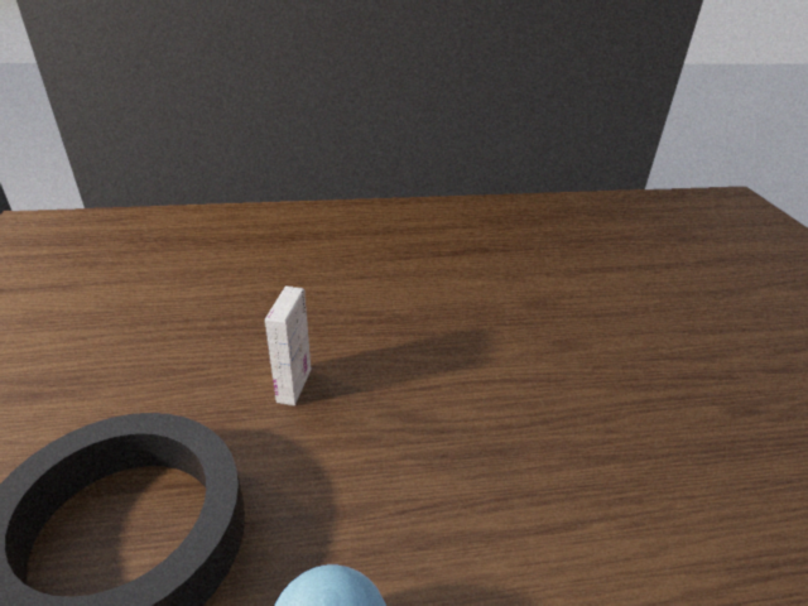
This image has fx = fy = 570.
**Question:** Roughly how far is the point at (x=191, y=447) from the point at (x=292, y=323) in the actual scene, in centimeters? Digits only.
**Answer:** 7.5

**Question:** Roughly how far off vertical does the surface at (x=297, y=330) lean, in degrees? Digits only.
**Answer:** 0

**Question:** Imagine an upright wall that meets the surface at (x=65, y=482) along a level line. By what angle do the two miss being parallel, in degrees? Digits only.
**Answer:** 0

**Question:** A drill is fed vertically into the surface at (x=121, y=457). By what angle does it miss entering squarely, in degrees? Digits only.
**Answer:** 90

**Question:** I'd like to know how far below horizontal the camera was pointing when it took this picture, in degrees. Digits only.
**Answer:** 36

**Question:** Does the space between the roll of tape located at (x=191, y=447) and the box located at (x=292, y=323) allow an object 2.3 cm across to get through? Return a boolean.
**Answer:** true

